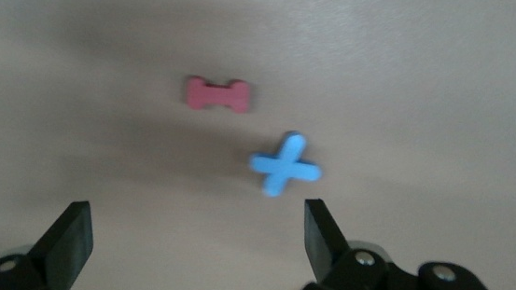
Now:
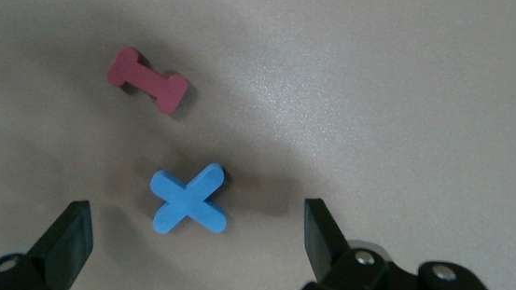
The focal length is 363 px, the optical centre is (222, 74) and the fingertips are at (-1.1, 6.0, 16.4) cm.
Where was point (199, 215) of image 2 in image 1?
[297, 173]
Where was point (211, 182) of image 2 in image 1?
[296, 146]
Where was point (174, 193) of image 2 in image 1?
[271, 165]
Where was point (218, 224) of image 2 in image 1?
[314, 173]
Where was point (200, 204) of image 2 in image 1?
[294, 165]
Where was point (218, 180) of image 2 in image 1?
[301, 143]
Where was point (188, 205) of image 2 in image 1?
[285, 169]
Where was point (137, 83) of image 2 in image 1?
[210, 101]
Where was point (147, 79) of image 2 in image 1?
[217, 95]
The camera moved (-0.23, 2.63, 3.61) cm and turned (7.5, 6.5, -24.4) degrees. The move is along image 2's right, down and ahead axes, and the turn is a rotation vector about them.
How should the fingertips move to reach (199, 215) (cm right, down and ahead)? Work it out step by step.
Same point in image 1: (297, 173)
Lens distortion: small
With the camera's turn undone = (297, 173) rotated by (-7.5, -6.5, 24.4) degrees = (199, 238)
Shift in y = 238 - 215 = 23 px
Pixels from centre = 238 - 74 = 164 px
Depth = (focal length * move down - pixels from centre * move ahead) / shift = (363 * 2.63 - 164 * 3.61) / 23 = (954.69 - 592.04) / 23 = 362.65 / 23 = 15.8 cm
Right of the camera = (x - centre x) * depth / focal length = (199 - 222) * 15.8 / 363 = -1.0 cm
Down from the camera = (y - centre y) * depth / focal length = (215 - 74) * 15.8 / 363 = 6.1 cm
Offset = (right, down, depth) - fingertips = (-1.0, 6.1, 15.8) - (-1.1, 6.0, 16.4) = (0.1, 0.1, -0.6) cm
Is that point where the fingertips would close? yes
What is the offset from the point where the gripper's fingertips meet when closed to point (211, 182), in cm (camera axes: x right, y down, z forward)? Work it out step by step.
Same point in image 1: (296, 146)
Lens distortion: small
With the camera's turn undone = (296, 146) rotated by (-7.5, -6.5, 24.4) degrees = (210, 211)
Shift in y = 211 - 182 = 29 px
Pixels from centre = 211 - 74 = 137 px
Depth = (focal length * move down - pixels from centre * move ahead) / shift = (363 * 2.63 - 137 * 3.61) / 29 = (954.69 - 494.57) / 29 = 460.12 / 29 = 15.9 cm
Right of the camera = (x - centre x) * depth / focal length = (211 - 222) * 15.9 / 363 = -0.5 cm
Down from the camera = (y - centre y) * depth / focal length = (182 - 74) * 15.9 / 363 = 4.7 cm
Offset = (right, down, depth) - fingertips = (-0.5, 4.7, 15.9) - (-1.1, 6.0, 16.4) = (0.6, -1.3, -0.5) cm
Is that point where the fingertips would close? maybe
